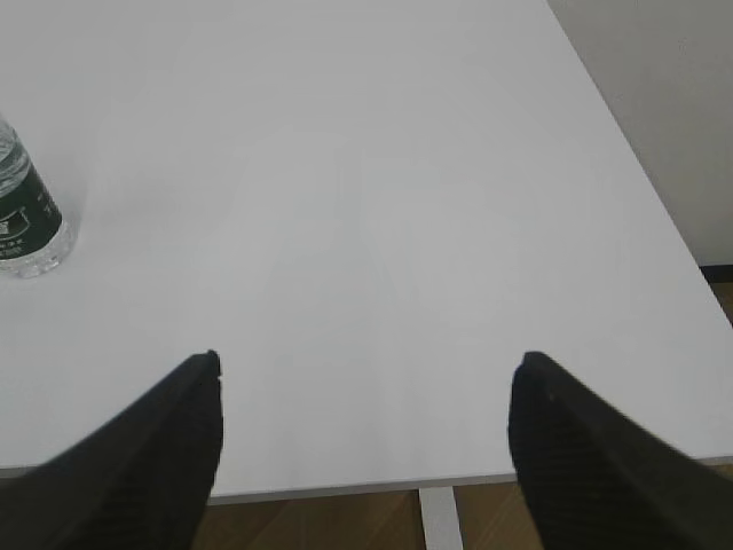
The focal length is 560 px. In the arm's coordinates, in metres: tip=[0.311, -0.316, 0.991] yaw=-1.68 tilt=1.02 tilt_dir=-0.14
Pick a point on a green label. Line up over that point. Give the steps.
Green label: at (29, 212)
Where the gripper would land: (340, 534)
Offset right in the image ≈ -0.206 m
Offset up in the image ≈ 0.189 m
Image right, in the arm's axes = (cos(yaw), sin(yaw)) = (cos(-1.68), sin(-1.68)) = (-0.109, -0.994)
Image up, in the arm's axes = (-sin(yaw), cos(yaw)) = (0.994, -0.109)
Move = offset right × image right + offset up × image up = -0.206 × (-0.109, -0.994) + 0.189 × (0.994, -0.109) = (0.210, 0.184) m
New position = tip + move = (0.311, -0.316) + (0.210, 0.184) = (0.521, -0.132) m
Length of the move = √(0.210² + 0.184²) = 0.279 m
Lined up before the move (within 0.02 m)? 0.279 ≥ 0.02, so no
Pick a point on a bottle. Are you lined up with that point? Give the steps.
Bottle: at (37, 237)
Where the gripper would land: (340, 534)
Offset right in the image ≈ -0.208 m
Offset up in the image ≈ 0.183 m
Image right, in the arm's axes = (cos(yaw), sin(yaw)) = (cos(-1.68), sin(-1.68)) = (-0.109, -0.994)
Image up, in the arm's axes = (-sin(yaw), cos(yaw)) = (0.994, -0.109)
Move = offset right × image right + offset up × image up = -0.208 × (-0.109, -0.994) + 0.183 × (0.994, -0.109) = (0.205, 0.187) m
New position = tip + move = (0.311, -0.316) + (0.205, 0.187) = (0.516, -0.129) m
Length of the move = √(0.205² + 0.187²) = 0.277 m
Lined up (within 0.02 m)? 0.277 ≥ 0.02, so no
